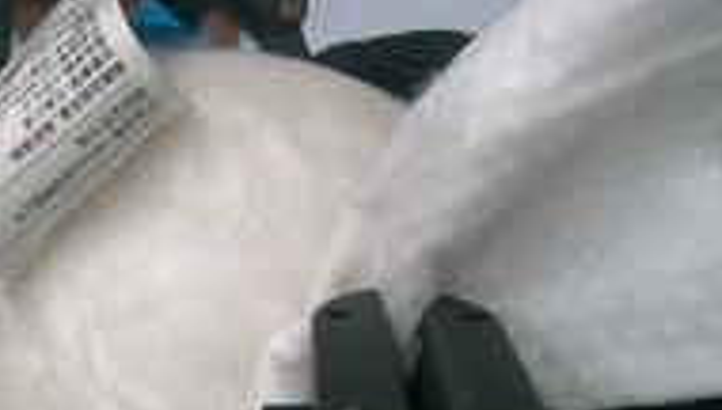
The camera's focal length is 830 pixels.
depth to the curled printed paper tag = 5.6in
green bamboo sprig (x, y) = green bamboo sprig not found
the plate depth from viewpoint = not in the image
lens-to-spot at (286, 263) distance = 5.2in
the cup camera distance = not found
